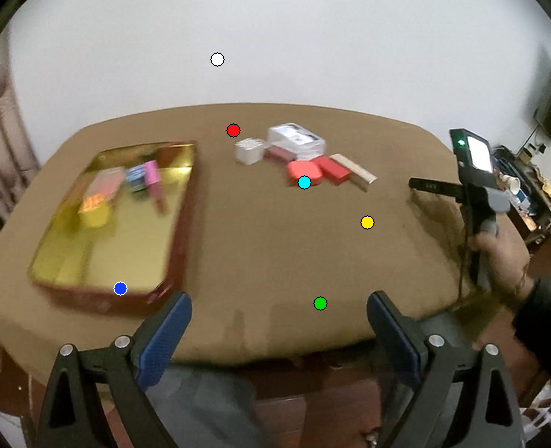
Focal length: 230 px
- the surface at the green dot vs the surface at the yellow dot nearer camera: The surface at the green dot.
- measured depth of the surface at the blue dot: 206 millimetres.
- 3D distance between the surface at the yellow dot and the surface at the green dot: 142 millimetres.
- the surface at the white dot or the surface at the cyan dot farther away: The surface at the white dot.
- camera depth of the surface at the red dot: 456 millimetres.
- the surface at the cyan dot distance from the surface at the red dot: 228 millimetres.
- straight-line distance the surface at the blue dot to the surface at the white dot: 559 millimetres.
